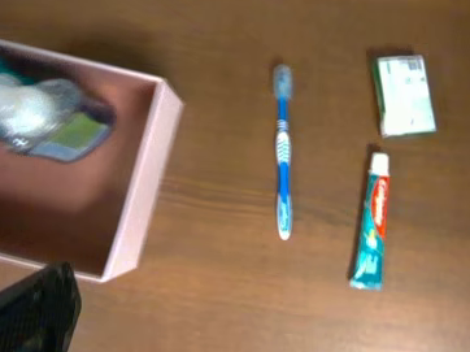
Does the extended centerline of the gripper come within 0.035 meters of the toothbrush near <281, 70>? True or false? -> False
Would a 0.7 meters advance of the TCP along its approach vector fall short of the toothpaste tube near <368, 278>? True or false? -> False
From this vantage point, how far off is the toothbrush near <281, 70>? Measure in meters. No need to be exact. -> The toothbrush near <281, 70> sits about 0.48 meters away.
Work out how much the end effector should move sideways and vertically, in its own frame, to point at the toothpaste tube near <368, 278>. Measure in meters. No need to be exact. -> Move 0.09 meters right and 0.26 meters down.
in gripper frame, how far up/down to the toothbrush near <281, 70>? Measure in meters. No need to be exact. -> You'd move 0.07 meters down.
